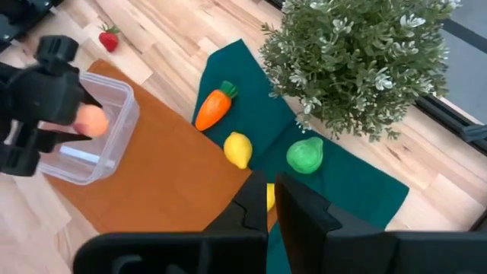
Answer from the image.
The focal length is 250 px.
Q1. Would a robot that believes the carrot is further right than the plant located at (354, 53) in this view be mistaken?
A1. Yes

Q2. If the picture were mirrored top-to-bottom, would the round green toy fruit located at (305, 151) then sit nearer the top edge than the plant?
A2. Yes

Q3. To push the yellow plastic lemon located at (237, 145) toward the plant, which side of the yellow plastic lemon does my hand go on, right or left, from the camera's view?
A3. Left

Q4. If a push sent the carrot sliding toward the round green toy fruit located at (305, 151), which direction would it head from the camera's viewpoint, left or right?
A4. Right

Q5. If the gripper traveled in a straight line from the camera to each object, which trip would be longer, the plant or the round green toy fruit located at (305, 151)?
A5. The round green toy fruit

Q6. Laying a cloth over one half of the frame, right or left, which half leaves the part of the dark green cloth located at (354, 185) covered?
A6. Right

